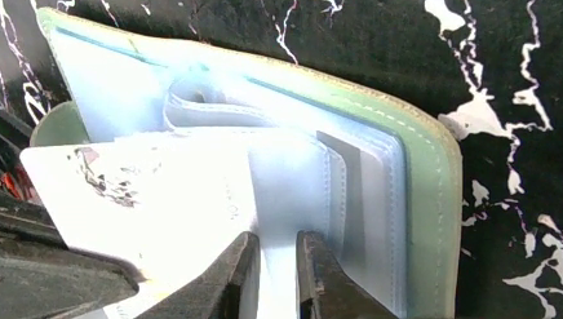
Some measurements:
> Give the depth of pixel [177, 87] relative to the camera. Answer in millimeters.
160 mm
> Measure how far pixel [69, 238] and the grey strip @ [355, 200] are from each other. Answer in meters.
0.079 m
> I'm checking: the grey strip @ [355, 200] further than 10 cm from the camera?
Yes
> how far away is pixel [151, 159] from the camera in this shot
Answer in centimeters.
13.6 cm
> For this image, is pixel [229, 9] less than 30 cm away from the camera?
Yes
